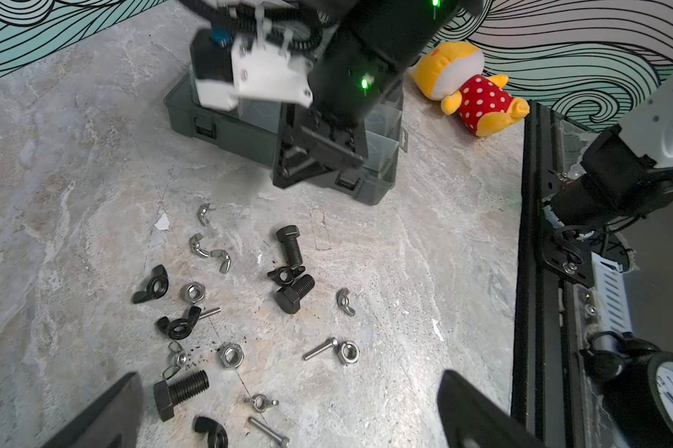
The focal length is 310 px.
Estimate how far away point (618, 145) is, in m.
0.36
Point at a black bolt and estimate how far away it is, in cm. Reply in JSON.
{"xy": [168, 395], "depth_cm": 24.0}
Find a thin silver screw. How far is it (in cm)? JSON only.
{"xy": [329, 344], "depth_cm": 29.7}
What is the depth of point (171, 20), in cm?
56.1
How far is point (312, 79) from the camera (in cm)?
22.7
